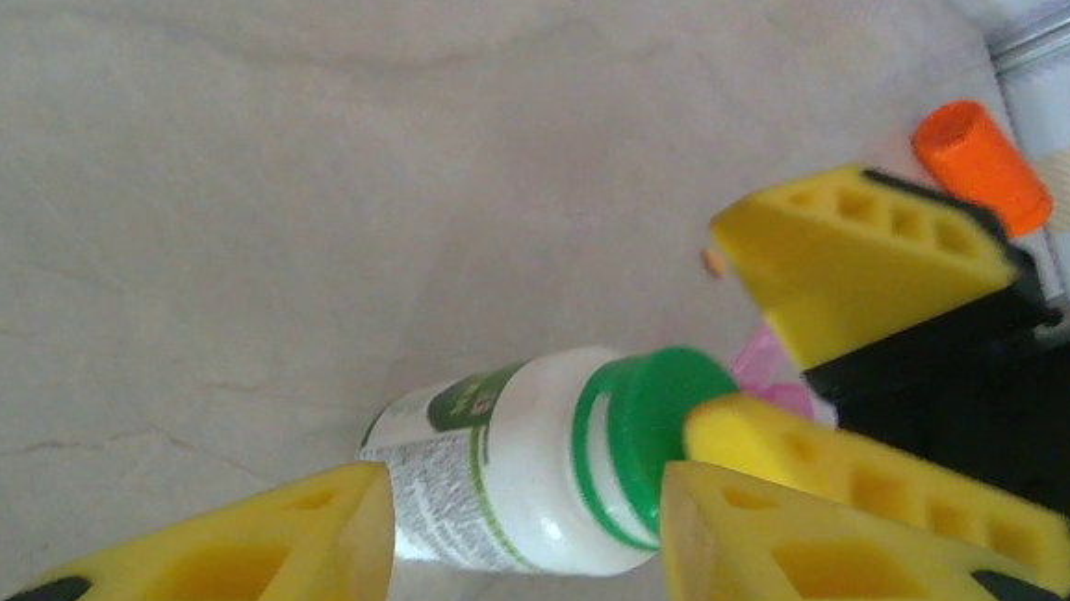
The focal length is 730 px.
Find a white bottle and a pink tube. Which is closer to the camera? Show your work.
White bottle: at (496, 473), depth ≈ 15.5 cm
Pink tube: at (766, 370), depth ≈ 33.9 cm
Comparison: 15.5 < 33.9
Closer to the camera: white bottle
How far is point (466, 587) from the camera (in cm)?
21.9
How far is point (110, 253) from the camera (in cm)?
18.9
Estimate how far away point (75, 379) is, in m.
0.17
